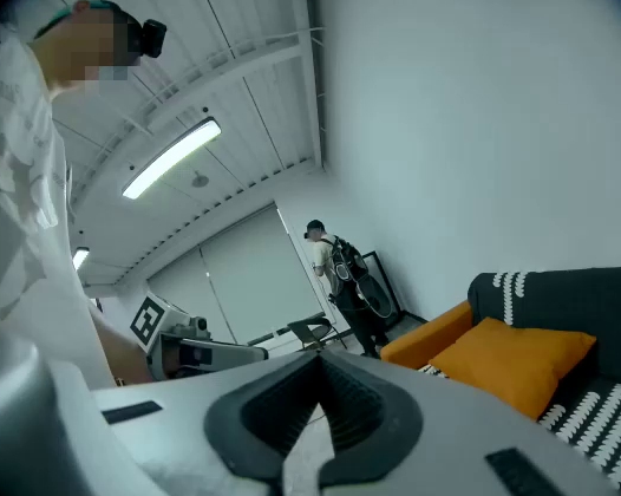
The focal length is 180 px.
Prompt: What's the z-distance of pixel <276, 272> from the camera? Tell me briefly.
Response: 2.85 metres, roughly.

Prompt: Which one is more distant from the lens: pixel <411, 297> or pixel <409, 208>? Tell me briefly.
Response: pixel <411, 297>

Prompt: How far are pixel <406, 233> and pixel <210, 292> from each other? Tell me briefly.
Response: 3.17 metres or so.

Prompt: How far from the camera would you say pixel <417, 221> is? Answer in a sentence.
Response: It's 1.12 metres away.

Prompt: Is pixel <383, 255> nearer than 1 metre to the camera or not? Return a boolean.
Response: False

